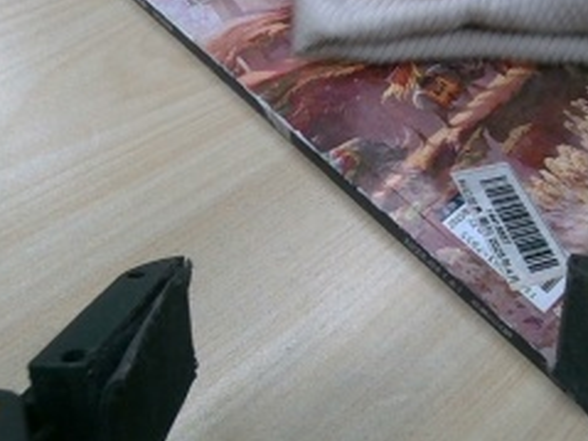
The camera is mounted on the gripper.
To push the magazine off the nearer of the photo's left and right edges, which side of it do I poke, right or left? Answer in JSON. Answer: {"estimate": "left"}
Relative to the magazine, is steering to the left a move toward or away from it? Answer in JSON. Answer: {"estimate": "away from"}
